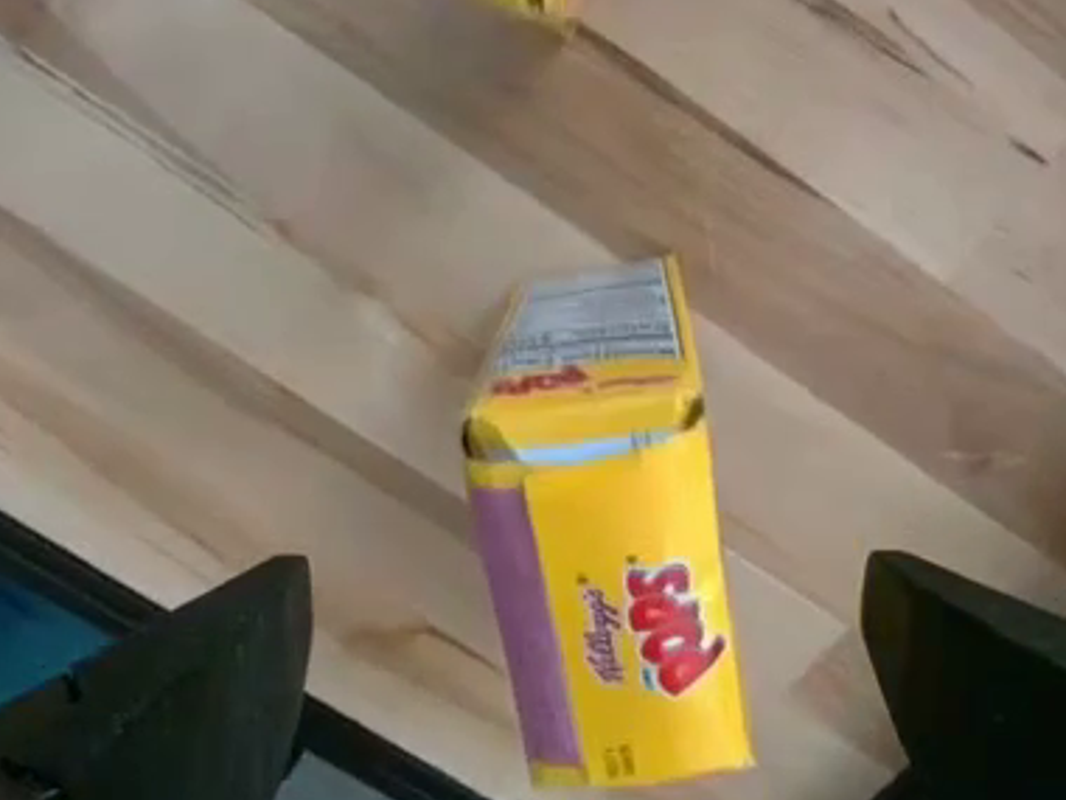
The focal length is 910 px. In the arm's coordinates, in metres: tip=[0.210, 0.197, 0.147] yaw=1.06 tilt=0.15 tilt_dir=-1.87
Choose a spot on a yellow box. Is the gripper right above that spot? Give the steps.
Yellow box: at (584, 430)
Going straight down, the gripper lands at: (611, 472)
Offset right in the image: about -0.005 m
Offset up in the image: about 0.004 m
Image right, in the arm's axes = (cos(yaw), sin(yaw)) = (cos(1.06), sin(1.06)) = (0.489, 0.872)
Image up, in the arm's axes = (-sin(yaw), cos(yaw)) = (-0.872, 0.489)
Move = offset right * image right + offset up * image up = -0.005 * (0.489, 0.872) + 0.004 * (-0.872, 0.489) = (-0.006, -0.002) m
New position = tip + move = (0.210, 0.197) + (-0.006, -0.002) = (0.204, 0.195) m
Length of the move = sqrt((-0.006)^2 + (-0.002)^2) = 0.006 m
Lined up (within 0.02 m)? 0.006 < 0.02, so yes
